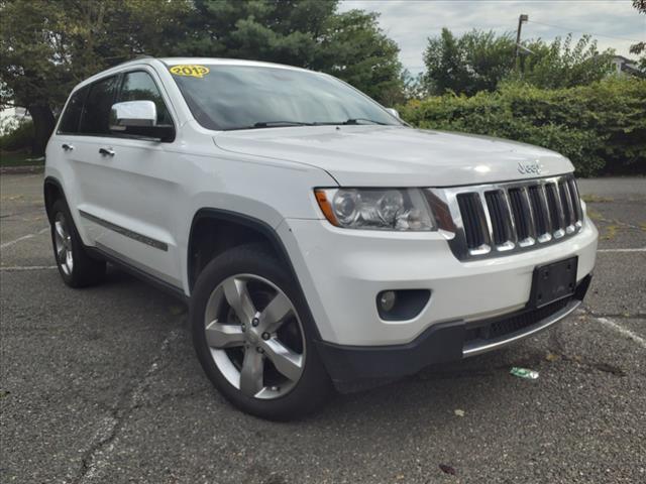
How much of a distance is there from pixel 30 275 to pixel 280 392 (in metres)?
3.85

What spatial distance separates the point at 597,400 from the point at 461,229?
126 cm

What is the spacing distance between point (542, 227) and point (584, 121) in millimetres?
10883

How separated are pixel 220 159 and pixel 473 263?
127 centimetres

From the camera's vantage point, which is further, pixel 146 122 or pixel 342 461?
pixel 146 122

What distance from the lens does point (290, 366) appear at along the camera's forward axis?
98.7 inches

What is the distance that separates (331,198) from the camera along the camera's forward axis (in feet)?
7.35

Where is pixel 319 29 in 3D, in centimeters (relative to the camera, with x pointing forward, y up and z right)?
(2048, 753, -13)

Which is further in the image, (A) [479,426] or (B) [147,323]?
(B) [147,323]

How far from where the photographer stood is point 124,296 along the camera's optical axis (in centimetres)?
469

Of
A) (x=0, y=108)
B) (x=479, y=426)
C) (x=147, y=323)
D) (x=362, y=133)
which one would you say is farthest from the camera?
(x=0, y=108)

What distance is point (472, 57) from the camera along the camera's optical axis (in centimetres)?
3052

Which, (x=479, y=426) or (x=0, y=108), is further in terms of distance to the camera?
(x=0, y=108)

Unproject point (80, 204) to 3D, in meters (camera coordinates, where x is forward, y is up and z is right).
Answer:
(4.38, 0.29, -1.84)

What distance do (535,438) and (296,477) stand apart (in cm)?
106

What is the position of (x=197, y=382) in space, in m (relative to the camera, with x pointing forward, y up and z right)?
(3.13, -0.76, -0.68)

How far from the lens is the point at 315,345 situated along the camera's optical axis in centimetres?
233

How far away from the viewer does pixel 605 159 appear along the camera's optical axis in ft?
41.6

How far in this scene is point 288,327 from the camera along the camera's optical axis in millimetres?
2586

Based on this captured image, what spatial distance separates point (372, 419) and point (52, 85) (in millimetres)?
18444

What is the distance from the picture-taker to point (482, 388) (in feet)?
9.74

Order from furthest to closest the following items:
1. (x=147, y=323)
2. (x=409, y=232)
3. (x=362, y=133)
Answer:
(x=147, y=323)
(x=362, y=133)
(x=409, y=232)

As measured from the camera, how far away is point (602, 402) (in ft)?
9.15
